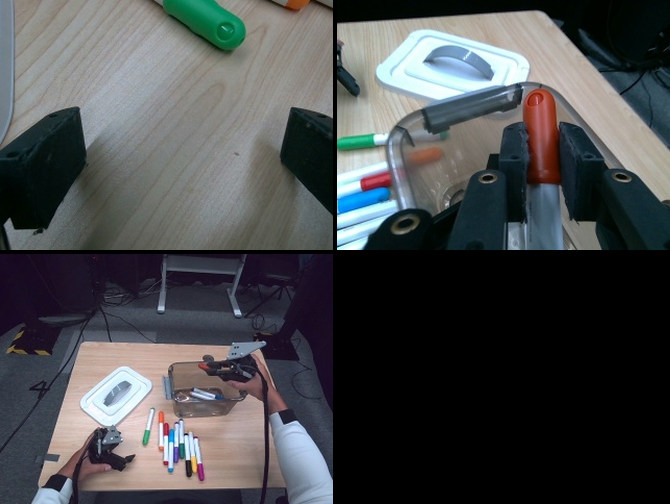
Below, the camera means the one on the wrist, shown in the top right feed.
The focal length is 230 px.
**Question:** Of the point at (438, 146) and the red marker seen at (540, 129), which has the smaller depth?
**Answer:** The red marker seen at (540, 129).

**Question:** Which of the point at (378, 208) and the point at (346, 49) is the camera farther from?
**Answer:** The point at (346, 49).

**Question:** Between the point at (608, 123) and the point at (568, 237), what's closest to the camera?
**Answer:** The point at (568, 237).

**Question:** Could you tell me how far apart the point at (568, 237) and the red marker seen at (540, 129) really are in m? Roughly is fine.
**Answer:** 0.22 m.

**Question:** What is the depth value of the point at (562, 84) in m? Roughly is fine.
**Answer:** 0.43 m.

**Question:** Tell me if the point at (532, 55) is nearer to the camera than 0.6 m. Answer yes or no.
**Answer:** Yes.

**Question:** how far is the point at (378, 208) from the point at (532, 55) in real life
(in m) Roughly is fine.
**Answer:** 0.38 m.

